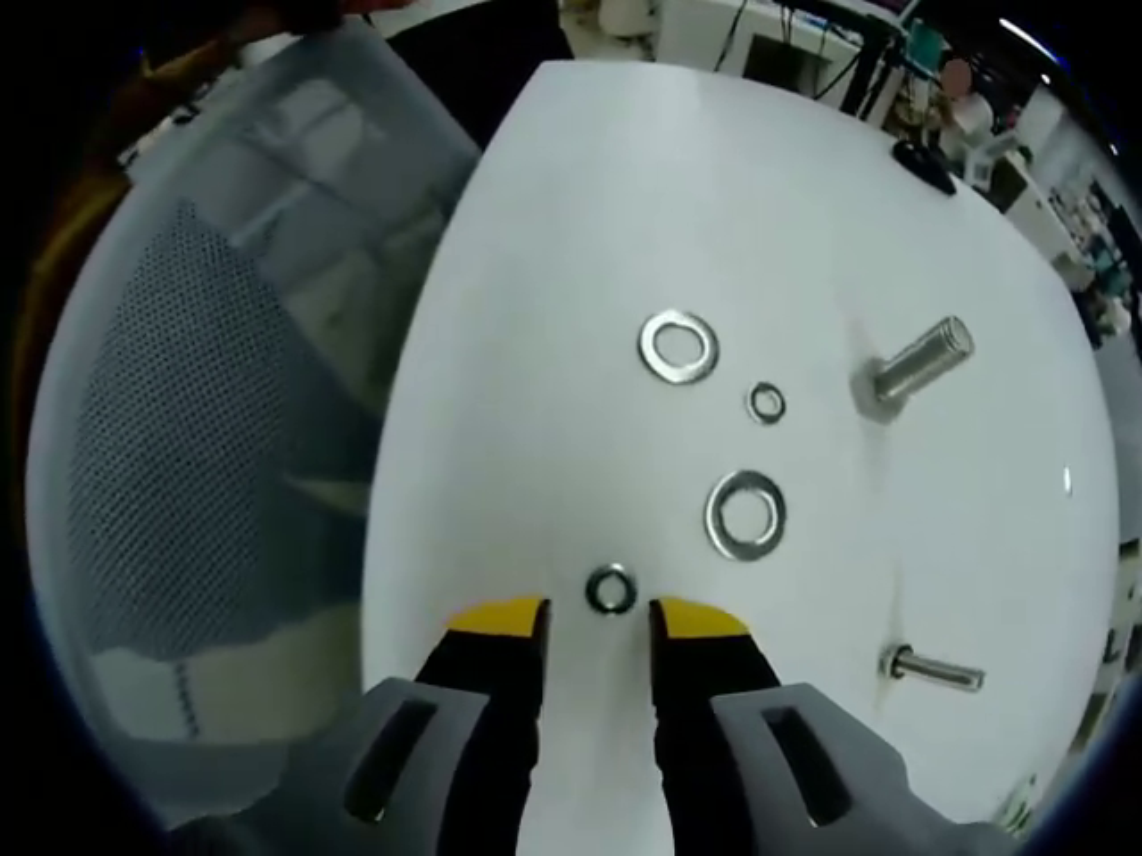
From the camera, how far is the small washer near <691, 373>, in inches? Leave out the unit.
6.0
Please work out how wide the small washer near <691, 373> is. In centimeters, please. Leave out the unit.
3.4
